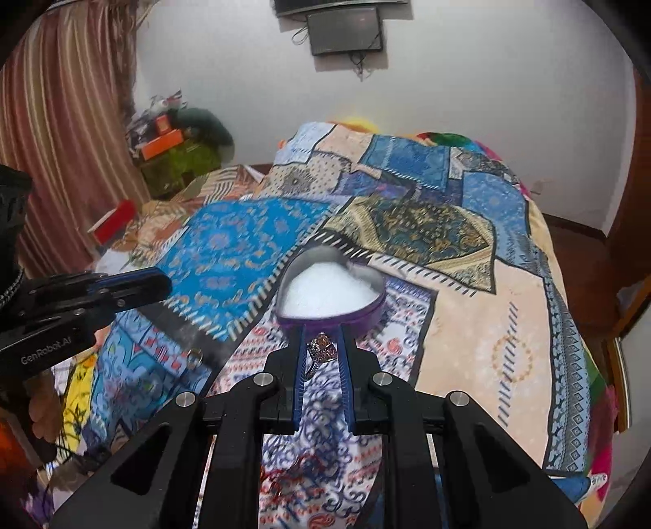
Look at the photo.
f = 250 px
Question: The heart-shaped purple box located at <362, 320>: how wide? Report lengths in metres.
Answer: ~0.099 m

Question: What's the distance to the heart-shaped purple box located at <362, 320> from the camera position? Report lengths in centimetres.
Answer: ~20.5 cm

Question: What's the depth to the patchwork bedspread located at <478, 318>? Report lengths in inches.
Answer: ~8.7 in

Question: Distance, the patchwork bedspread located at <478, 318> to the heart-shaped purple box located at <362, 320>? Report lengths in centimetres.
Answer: ~13.3 cm

